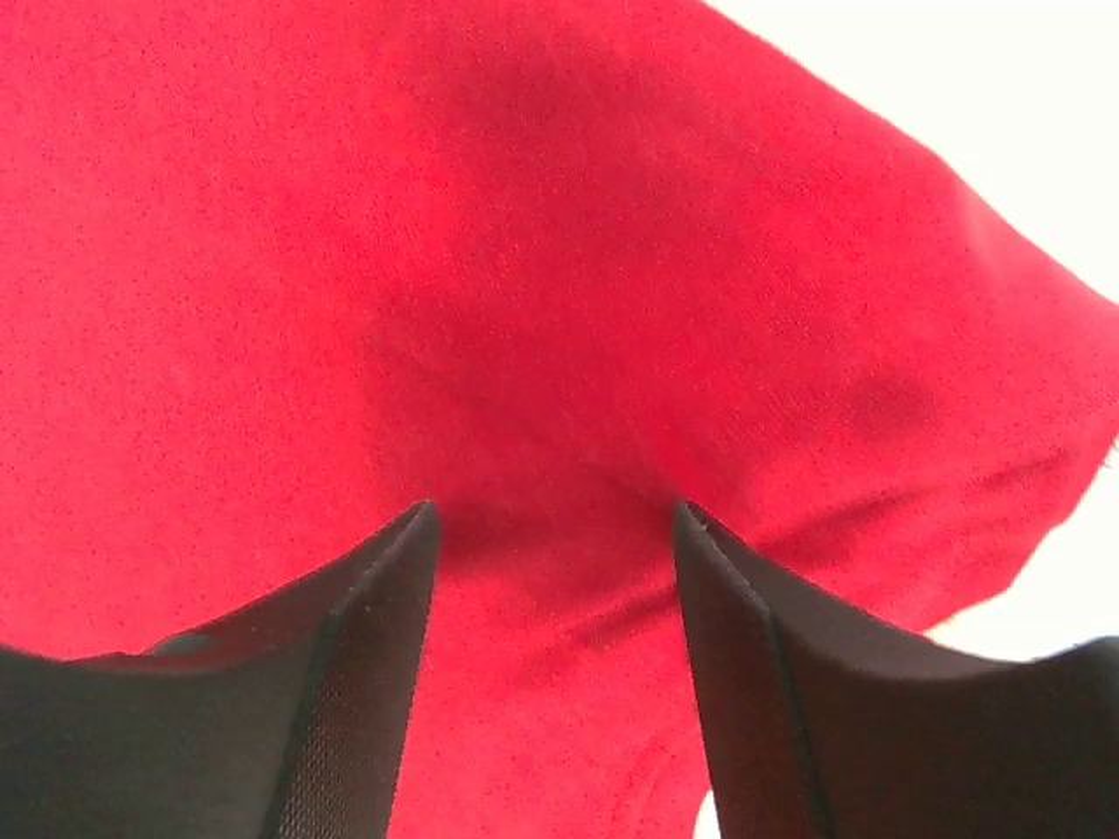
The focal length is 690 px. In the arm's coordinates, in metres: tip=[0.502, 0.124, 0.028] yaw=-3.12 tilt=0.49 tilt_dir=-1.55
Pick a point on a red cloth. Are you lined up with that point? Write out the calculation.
Red cloth: pixel (553, 270)
Where the gripper would land: (554, 496)
Gap right in the picture ≈ 0.000 m
Gap up in the picture ≈ 0.051 m
Picture right, in the arm's axes = (cos(yaw), sin(yaw)) = (cos(-3.12), sin(-3.12)) = (-1.000, -0.022)
Picture up, in the arm's axes = (-sin(yaw), cos(yaw)) = (0.022, -1.000)
Move = gap right · picture right + gap up · picture up = 0.000 · (-1.000, -0.022) + 0.051 · (0.022, -1.000) = (0.001, -0.051) m
New position = tip + move = (0.502, 0.124) + (0.001, -0.051) = (0.503, 0.073) m
Distance to move = √(0.001² + (-0.051)²) = 0.051 m
Lined up (within 0.02 m)? 0.051 ≥ 0.02, so no
